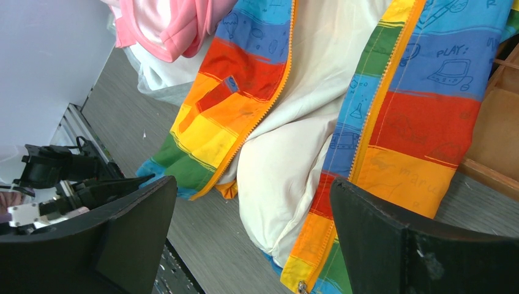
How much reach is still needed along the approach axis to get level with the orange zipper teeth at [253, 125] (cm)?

15.2 centimetres

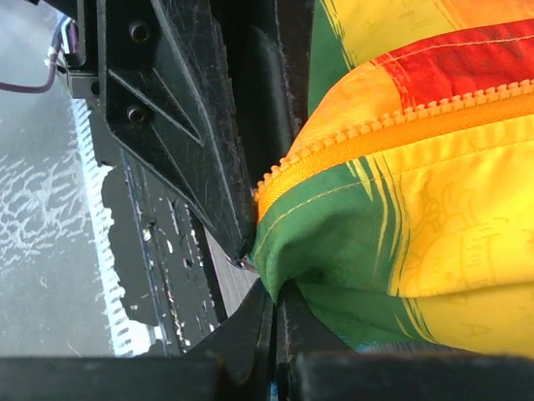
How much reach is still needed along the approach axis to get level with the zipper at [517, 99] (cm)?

1.4 centimetres

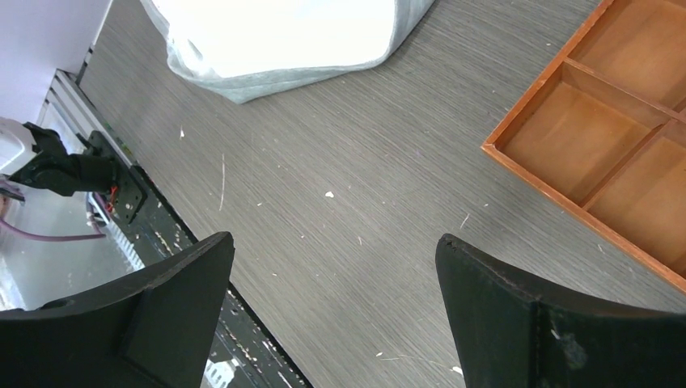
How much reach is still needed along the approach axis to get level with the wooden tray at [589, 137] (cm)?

14.4 centimetres

